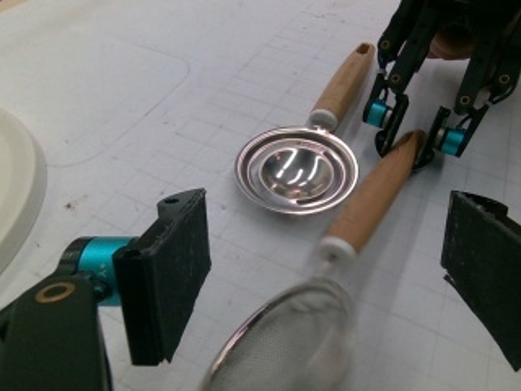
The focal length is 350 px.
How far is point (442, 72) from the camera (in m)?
0.305
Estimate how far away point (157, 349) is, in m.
0.073
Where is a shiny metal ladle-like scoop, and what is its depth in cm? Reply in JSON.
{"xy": [297, 166], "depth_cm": 21.4}
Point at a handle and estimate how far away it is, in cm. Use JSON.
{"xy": [332, 103], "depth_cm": 24.0}
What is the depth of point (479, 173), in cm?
23.1
